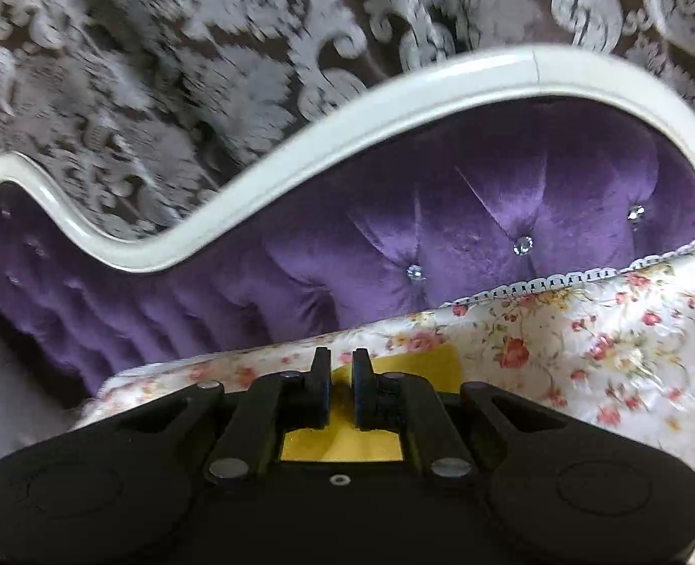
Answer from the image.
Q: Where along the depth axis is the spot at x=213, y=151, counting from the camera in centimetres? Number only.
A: 39.6
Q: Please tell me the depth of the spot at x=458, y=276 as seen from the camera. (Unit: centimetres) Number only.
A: 30.2
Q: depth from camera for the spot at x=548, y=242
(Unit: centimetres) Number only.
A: 26.6
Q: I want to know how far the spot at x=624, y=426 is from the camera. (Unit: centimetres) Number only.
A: 16.2
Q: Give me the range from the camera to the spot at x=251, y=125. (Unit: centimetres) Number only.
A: 34.1
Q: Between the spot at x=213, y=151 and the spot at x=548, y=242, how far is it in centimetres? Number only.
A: 36.0
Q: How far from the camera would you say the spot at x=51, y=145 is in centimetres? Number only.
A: 38.8
